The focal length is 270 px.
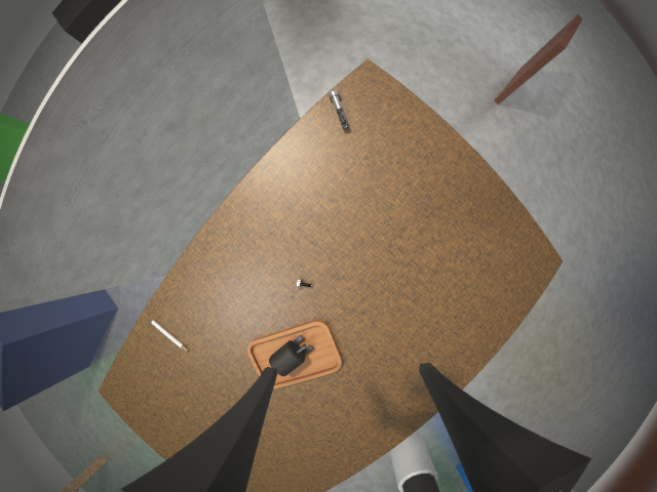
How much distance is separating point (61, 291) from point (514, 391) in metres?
2.243

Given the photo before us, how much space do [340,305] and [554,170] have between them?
1681 mm

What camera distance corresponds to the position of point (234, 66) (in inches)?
22.71

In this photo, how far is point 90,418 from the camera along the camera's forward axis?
1.394m

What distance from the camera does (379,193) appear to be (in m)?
0.422

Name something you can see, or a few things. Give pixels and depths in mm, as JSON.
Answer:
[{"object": "pen", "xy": [168, 335], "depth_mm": 433}, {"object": "tray", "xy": [315, 358], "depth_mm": 429}, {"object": "plug", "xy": [288, 357], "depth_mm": 387}, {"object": "bolt", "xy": [302, 284], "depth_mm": 420}]

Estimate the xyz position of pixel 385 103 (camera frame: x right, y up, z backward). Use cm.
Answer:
(9.7, 24.4, -41.8)

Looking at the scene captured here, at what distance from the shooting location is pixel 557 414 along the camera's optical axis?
126.6 centimetres

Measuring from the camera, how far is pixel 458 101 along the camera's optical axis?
4.095 ft

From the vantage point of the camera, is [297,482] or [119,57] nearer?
[119,57]

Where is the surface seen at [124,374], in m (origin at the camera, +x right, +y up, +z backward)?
(-0.457, -0.289, -0.449)

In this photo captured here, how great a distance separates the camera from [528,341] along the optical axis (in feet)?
4.155

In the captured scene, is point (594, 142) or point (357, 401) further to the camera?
point (594, 142)

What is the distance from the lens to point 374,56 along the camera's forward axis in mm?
1257

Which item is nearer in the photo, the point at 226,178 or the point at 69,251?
the point at 69,251

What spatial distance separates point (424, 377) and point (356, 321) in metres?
0.296

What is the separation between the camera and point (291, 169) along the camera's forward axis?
16.77 inches

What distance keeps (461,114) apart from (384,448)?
1511 millimetres
